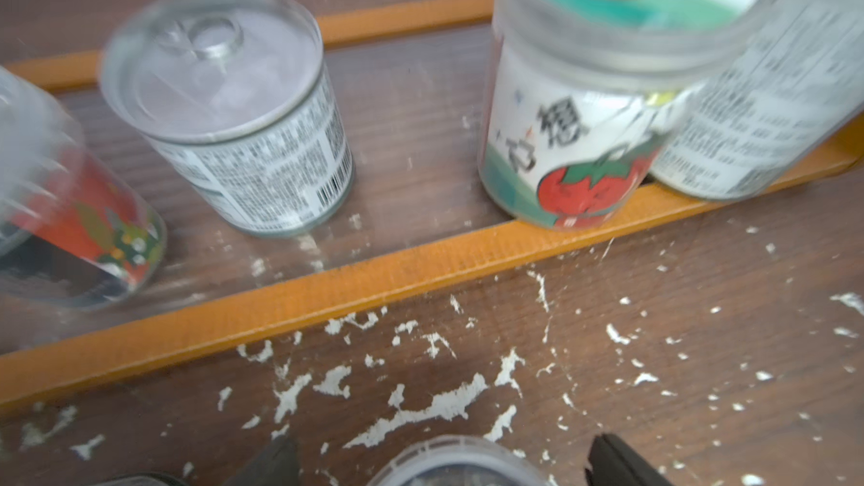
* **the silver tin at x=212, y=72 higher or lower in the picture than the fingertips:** higher
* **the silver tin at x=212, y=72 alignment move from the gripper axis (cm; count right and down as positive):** -8.4, -9.4
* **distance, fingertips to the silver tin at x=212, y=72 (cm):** 14.6
